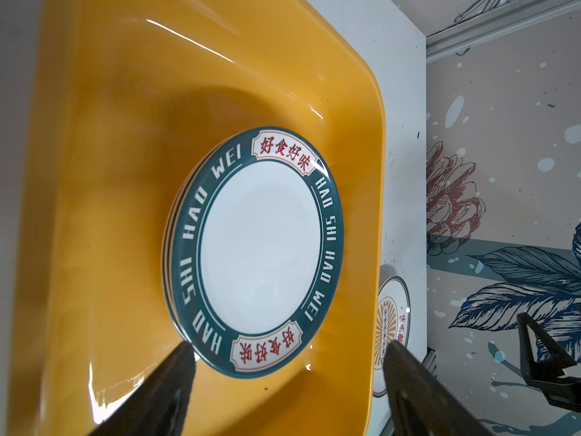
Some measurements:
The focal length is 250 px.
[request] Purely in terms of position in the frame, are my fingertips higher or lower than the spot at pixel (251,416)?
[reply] higher
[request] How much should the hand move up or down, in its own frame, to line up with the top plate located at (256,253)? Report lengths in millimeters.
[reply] down: 30
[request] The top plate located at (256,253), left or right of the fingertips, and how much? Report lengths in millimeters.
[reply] left: 25
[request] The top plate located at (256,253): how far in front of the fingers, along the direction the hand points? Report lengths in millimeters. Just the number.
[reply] 103
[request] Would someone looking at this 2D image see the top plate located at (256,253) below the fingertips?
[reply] no
